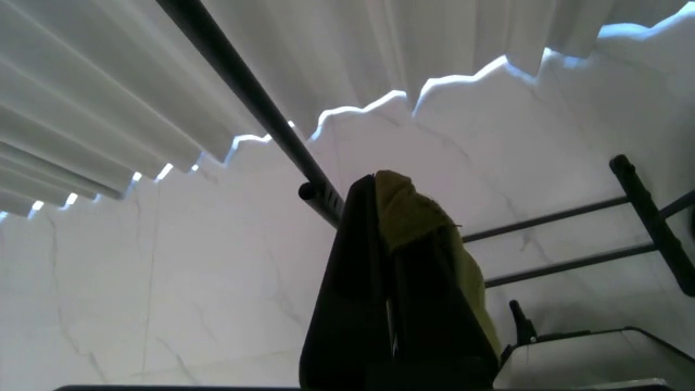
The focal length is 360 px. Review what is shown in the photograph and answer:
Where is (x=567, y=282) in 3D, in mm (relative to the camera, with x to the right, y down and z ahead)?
(618, 242, 976)

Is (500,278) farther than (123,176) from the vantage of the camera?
No

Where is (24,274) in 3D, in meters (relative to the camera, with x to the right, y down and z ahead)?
(-1.421, 0.345, 1.535)

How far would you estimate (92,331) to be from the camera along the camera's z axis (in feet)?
4.374

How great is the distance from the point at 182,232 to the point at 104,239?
1.302 ft

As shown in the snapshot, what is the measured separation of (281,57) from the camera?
1090 millimetres

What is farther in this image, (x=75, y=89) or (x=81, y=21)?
(x=75, y=89)

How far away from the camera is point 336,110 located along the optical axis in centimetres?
139.0

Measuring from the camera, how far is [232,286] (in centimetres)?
124.8

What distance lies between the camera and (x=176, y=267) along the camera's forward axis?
1340mm

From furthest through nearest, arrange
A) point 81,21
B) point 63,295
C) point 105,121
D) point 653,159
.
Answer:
point 63,295 > point 105,121 > point 653,159 > point 81,21

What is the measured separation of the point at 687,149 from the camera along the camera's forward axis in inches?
40.08

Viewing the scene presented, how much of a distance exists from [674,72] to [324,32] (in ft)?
3.658

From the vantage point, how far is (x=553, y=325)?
37.36 inches

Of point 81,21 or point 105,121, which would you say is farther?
point 105,121

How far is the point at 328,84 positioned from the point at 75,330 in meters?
1.364

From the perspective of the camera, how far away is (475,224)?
1.103 metres

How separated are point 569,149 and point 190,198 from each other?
4.583ft

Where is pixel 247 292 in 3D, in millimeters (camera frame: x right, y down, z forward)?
(-346, 337, 1226)

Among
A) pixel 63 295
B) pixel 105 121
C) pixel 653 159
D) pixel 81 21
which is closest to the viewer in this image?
pixel 81 21

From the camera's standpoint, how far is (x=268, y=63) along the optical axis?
107.5cm

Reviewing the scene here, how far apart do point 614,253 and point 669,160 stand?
13.31 inches

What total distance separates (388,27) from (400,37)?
2.06 inches
